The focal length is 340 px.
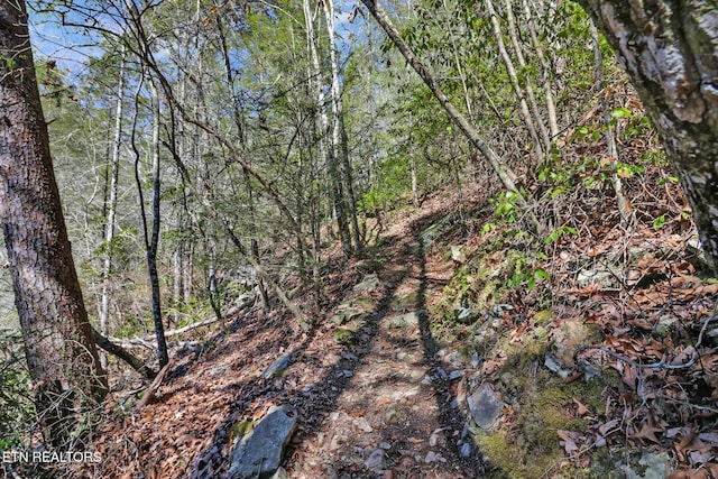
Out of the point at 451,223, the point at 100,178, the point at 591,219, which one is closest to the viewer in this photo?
the point at 591,219

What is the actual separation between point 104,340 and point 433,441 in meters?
4.26

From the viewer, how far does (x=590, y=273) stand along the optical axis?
3.13 m

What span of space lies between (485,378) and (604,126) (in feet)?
8.53

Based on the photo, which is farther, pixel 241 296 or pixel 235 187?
pixel 241 296

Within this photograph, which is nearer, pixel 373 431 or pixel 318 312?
pixel 373 431

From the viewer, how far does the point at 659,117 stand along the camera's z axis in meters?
0.82

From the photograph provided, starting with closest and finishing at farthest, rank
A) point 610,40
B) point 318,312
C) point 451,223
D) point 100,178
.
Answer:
1. point 610,40
2. point 318,312
3. point 451,223
4. point 100,178

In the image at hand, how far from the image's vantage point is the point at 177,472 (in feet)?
10.5

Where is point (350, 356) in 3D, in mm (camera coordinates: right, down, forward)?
(-114, 1579, 4605)

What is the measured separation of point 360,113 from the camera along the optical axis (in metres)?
15.3

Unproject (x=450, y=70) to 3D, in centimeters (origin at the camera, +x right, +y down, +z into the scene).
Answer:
(166, -307, 617)

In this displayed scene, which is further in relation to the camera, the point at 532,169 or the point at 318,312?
the point at 318,312

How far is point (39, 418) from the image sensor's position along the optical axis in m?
3.23

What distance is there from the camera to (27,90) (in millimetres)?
3584

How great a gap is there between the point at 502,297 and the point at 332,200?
16.0 feet

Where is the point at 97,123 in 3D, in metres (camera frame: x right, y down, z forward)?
(-8.53, -3.76, 11.09)

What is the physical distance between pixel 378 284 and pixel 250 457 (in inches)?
164

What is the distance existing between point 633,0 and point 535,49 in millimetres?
3743

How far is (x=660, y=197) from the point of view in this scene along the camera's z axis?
3.18 meters

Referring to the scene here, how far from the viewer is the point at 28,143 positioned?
3549mm

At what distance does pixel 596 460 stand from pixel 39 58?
6.45 m

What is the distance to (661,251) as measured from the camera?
2785 mm
